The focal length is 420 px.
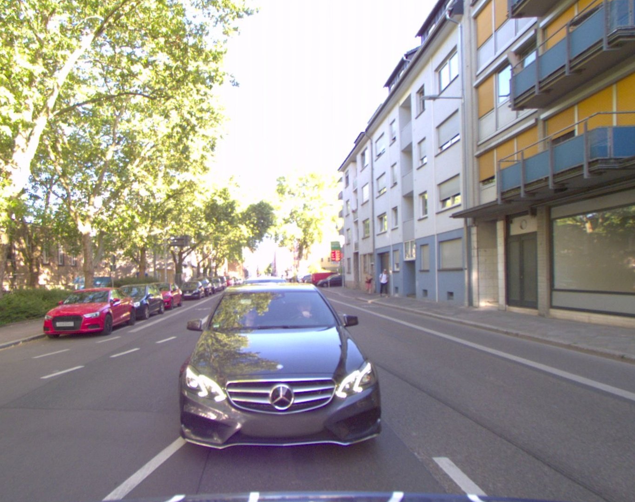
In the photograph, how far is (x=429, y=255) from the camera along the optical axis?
23.5m

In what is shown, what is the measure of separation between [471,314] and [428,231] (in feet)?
24.5

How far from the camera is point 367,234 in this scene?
37392 millimetres

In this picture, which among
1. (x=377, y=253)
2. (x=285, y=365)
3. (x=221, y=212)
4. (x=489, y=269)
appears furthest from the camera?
(x=221, y=212)

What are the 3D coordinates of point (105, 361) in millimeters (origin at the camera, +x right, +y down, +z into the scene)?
(-4512, 2323, 8251)

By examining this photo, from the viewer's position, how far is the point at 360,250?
38213 mm

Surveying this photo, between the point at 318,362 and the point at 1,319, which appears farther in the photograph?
the point at 1,319

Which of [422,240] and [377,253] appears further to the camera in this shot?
[377,253]

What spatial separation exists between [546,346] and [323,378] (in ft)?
27.4

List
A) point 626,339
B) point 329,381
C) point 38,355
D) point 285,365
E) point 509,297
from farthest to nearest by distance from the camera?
point 509,297 > point 626,339 > point 38,355 > point 285,365 > point 329,381

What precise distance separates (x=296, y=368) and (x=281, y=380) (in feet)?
1.05

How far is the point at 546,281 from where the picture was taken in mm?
14079

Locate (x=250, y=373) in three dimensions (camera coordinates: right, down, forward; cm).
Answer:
(-60, 107, 359)

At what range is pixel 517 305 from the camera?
15.6 metres

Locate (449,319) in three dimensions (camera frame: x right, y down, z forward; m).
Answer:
(4.46, 2.45, 15.66)

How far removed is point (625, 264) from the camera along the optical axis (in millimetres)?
14339

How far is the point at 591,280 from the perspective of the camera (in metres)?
14.1

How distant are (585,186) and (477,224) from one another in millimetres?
6828

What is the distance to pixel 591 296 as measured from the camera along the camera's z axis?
12478mm

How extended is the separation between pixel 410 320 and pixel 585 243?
574 cm

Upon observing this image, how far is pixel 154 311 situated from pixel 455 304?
13.4 meters

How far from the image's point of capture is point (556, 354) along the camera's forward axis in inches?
383
